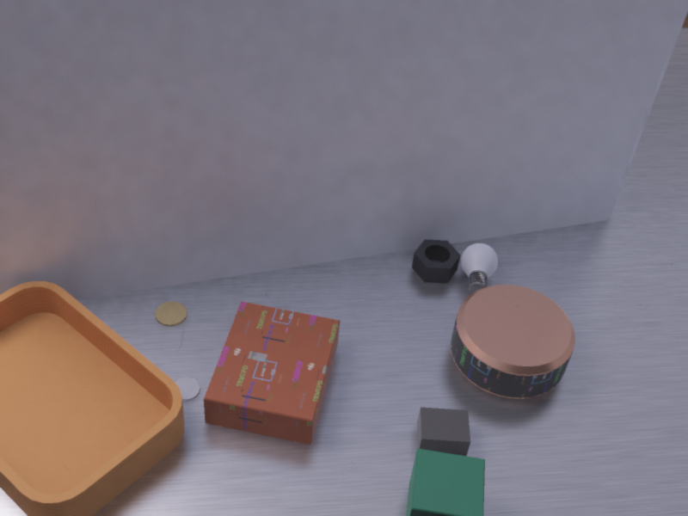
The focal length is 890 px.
(1) How far away from the viewer does the nut at <436, 254> sit (meters)? A rough figure will do.
Solution: 0.72m
(2) How far away from the viewer does the point at <538, 123> sit (meters)? A rough figure will do.
Solution: 0.67m
(3) How far away from the viewer does the coin at <170, 313> sit (meters)? A rough figure will do.
Solution: 0.66m
